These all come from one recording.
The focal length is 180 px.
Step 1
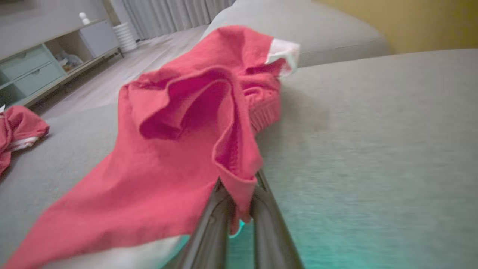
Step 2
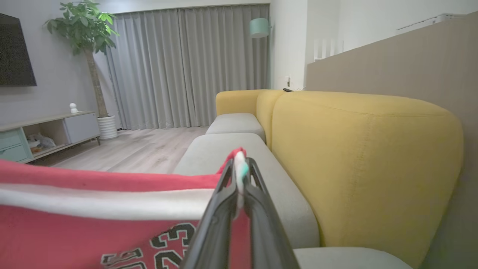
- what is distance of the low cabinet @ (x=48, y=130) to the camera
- Depth: 2.107 m.
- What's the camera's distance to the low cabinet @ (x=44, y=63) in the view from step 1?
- The low cabinet @ (x=44, y=63) in the view from step 1 sits about 1.602 m away.
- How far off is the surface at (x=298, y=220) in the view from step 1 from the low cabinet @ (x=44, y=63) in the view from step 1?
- Straight line: 2.508 m.
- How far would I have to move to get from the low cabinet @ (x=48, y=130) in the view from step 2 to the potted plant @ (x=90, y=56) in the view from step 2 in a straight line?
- The distance is about 1.276 m.
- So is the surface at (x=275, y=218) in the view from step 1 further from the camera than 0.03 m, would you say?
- yes
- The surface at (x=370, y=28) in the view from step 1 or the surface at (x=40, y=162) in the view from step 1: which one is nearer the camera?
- The surface at (x=40, y=162) in the view from step 1 is the nearer one.
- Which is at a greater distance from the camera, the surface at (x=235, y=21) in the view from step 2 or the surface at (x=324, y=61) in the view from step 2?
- Looks like the surface at (x=235, y=21) in the view from step 2.
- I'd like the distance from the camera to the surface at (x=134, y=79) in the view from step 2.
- It's roughly 3.381 m from the lens.
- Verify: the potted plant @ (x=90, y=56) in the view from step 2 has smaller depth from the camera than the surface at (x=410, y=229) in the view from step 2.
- no
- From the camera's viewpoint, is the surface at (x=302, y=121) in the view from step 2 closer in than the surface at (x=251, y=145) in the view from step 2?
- yes
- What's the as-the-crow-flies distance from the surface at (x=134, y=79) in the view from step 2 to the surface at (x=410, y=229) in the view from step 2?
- ~4.069 m
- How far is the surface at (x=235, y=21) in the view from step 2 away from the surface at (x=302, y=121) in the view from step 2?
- Close to 3.162 m.
